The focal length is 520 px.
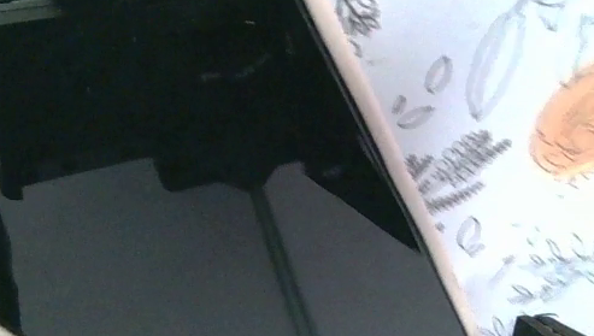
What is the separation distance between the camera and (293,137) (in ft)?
0.30

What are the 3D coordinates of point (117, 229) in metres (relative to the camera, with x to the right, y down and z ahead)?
(-0.033, 0.011, 0.092)

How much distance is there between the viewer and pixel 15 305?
0.09m

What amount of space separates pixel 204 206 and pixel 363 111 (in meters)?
0.03

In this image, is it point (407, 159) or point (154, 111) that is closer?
point (154, 111)

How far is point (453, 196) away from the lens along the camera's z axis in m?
0.11

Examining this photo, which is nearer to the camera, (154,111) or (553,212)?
(154,111)

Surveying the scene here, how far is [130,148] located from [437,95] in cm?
5.6

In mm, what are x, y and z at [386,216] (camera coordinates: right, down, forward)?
(18, 10, 108)

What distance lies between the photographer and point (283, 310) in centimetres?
11.4

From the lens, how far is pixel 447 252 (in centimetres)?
12.2

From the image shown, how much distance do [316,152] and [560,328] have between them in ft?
0.16

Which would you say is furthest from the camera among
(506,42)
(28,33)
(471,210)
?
(471,210)

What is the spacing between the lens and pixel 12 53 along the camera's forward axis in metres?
0.07

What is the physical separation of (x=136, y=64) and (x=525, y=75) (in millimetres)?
72

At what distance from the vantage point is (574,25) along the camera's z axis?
3.86 inches

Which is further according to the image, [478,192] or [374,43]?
[478,192]

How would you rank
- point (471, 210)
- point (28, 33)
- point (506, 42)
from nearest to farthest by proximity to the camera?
1. point (28, 33)
2. point (506, 42)
3. point (471, 210)

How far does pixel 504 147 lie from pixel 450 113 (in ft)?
0.06

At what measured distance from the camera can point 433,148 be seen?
0.342ft

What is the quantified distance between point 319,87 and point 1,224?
60 mm

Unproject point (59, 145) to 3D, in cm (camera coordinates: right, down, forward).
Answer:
(-3.8, -0.4, 8.1)

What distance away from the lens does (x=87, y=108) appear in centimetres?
7.9
